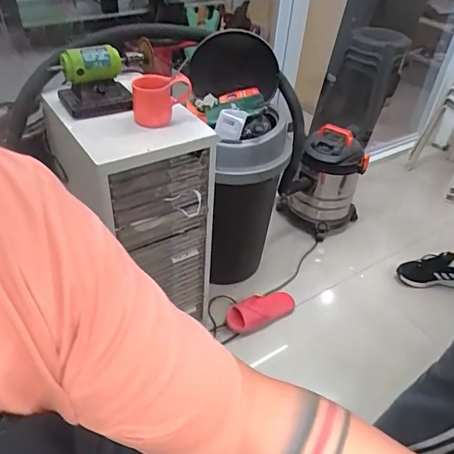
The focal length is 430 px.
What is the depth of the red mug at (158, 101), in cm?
98.0
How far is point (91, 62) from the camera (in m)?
0.95
